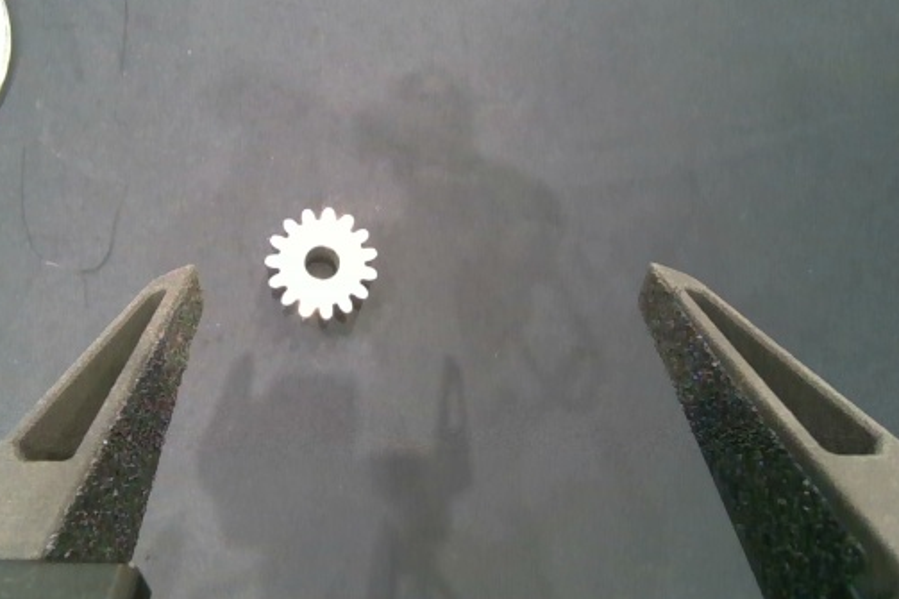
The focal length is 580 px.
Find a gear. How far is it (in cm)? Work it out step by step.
Position in the image: (320, 256)
Edges: (284, 304), (351, 230)
Size in pixels = √((351 − 284)² + (304 − 230)²) = 100 px
Physical size ≈ 4.5 cm
Depth = focal length × physical size / size in pixels = 580 × 4.5 / 100 = 26.1 cm
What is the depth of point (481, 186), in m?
0.303
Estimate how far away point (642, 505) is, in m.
0.294
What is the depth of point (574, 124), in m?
0.313
